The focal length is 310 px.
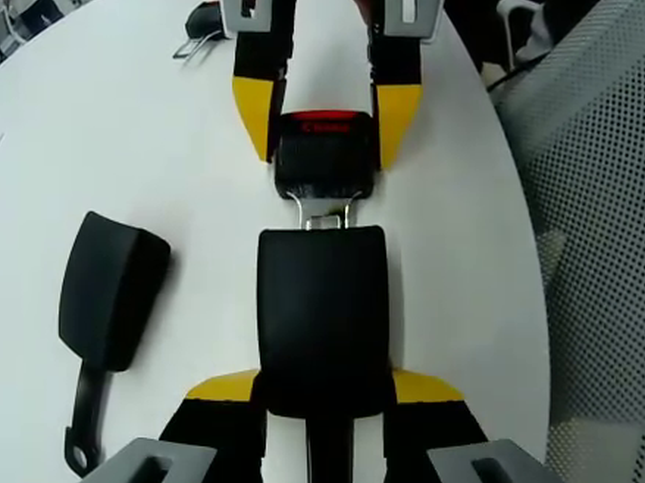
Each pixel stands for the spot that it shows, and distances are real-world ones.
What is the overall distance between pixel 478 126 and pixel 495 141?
0.58 inches

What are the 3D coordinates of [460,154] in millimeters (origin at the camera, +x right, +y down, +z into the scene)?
(80, -49, 162)

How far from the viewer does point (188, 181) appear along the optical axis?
0.547 ft

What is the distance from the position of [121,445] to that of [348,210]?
0.585 feet

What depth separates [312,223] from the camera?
0.480 feet

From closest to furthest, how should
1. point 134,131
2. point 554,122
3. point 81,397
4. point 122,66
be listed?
point 81,397
point 554,122
point 134,131
point 122,66

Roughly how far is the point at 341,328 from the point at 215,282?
7.3cm

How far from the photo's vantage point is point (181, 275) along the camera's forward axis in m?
0.147

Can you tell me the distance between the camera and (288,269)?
11.0 cm

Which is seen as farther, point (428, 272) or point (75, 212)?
point (75, 212)

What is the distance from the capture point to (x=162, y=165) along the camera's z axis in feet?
0.566

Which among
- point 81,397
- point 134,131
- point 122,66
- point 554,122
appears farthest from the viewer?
point 122,66

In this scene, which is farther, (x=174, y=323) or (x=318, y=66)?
(x=318, y=66)

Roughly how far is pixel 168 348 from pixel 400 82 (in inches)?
6.57

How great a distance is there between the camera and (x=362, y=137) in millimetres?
142

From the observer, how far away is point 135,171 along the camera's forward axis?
6.80 inches

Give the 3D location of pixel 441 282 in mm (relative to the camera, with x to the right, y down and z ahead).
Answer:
(56, 20, 138)

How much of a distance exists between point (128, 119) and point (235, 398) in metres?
0.216

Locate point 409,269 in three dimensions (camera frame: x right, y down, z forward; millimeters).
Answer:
(41, 13, 141)

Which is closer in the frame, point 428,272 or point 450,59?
point 428,272

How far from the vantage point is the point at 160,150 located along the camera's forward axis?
177 mm

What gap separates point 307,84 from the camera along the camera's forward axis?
0.617ft

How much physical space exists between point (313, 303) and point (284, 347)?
1.9 centimetres
